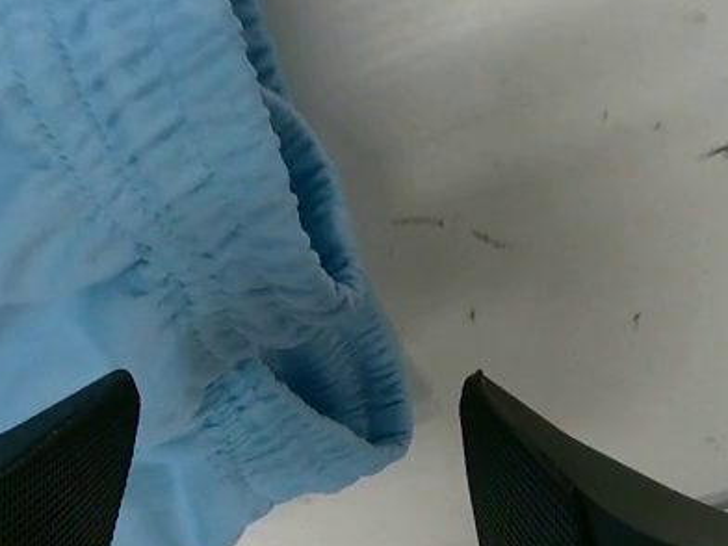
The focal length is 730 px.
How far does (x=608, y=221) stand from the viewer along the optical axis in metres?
0.218

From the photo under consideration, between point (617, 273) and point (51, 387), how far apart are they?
0.180 meters

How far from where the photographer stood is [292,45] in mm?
196

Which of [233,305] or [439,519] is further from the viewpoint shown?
[439,519]

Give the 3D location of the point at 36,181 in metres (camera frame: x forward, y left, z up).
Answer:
(0.191, 0.088, 0.025)

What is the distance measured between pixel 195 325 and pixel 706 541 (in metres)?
0.146

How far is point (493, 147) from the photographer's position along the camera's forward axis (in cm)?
20.8

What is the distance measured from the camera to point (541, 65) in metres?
0.198

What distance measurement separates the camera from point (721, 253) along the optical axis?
22.2 centimetres

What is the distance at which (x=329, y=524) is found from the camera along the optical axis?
275 millimetres

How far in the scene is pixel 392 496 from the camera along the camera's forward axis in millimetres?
268

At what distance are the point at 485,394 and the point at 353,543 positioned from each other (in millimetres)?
174

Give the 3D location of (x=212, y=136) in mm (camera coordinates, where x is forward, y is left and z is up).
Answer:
(165, 34, 31)

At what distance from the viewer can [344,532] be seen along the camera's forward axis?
0.277m

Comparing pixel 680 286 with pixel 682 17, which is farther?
pixel 680 286

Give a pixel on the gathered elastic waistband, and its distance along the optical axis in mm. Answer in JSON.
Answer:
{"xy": [199, 207], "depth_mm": 172}

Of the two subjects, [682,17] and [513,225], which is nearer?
[682,17]

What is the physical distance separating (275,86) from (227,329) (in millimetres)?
64
